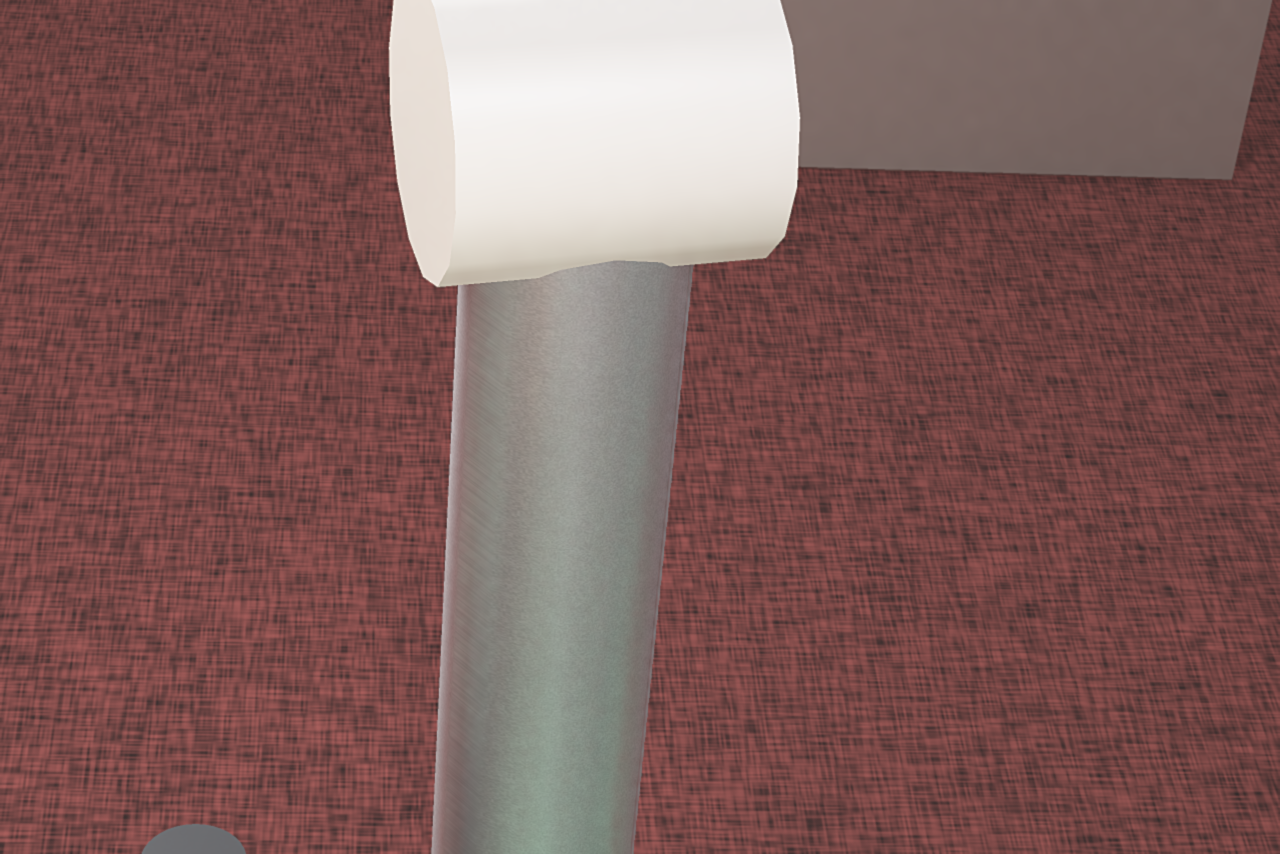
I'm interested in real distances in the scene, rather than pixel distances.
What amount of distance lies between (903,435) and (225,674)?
0.652 meters

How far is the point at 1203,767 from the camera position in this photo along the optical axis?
2.277 metres

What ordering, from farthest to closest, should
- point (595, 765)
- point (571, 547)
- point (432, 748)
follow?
1. point (432, 748)
2. point (595, 765)
3. point (571, 547)

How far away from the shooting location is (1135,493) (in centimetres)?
255.0

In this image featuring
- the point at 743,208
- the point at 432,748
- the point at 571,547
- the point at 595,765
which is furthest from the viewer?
the point at 432,748

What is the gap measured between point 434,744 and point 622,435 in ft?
4.924

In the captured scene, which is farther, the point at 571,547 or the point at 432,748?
the point at 432,748

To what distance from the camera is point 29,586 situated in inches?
92.27

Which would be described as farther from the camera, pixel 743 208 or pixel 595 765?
pixel 595 765

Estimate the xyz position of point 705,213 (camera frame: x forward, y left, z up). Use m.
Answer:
(0.713, -0.016, 0.051)

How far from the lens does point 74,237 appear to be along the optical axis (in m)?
2.743

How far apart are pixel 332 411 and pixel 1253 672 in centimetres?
79.7

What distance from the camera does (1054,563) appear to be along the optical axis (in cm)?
246.4

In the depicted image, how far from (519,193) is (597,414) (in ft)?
0.254

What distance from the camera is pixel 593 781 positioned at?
0.829 m

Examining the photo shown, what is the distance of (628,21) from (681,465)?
6.029ft

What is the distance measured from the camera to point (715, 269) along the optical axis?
278.0 centimetres

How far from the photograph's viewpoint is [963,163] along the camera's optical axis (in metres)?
2.942

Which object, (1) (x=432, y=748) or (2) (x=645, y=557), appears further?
(1) (x=432, y=748)

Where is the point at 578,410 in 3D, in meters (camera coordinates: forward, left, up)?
(0.749, 0.015, 0.004)

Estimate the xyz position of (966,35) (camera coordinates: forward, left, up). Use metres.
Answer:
(2.857, -0.311, 0.372)

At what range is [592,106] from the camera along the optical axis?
69.3 cm

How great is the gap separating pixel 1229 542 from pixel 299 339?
0.821 m
